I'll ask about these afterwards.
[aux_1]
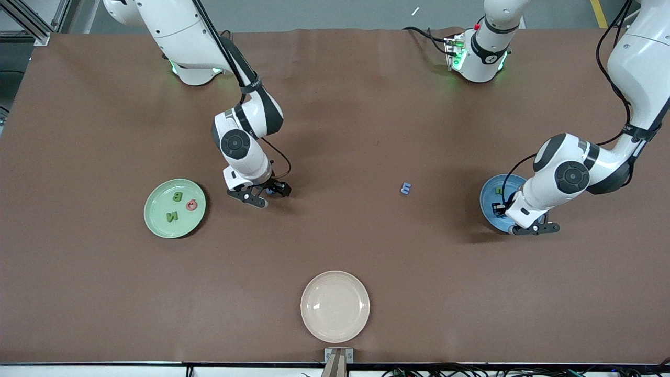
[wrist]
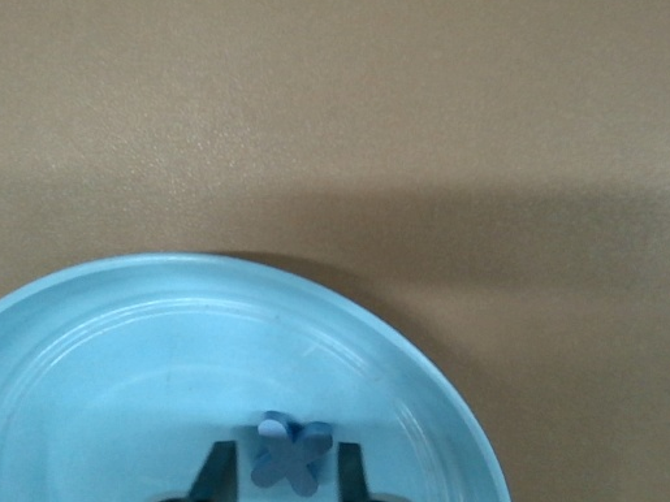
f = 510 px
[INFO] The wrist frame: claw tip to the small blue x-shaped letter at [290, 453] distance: 1.3 centimeters.
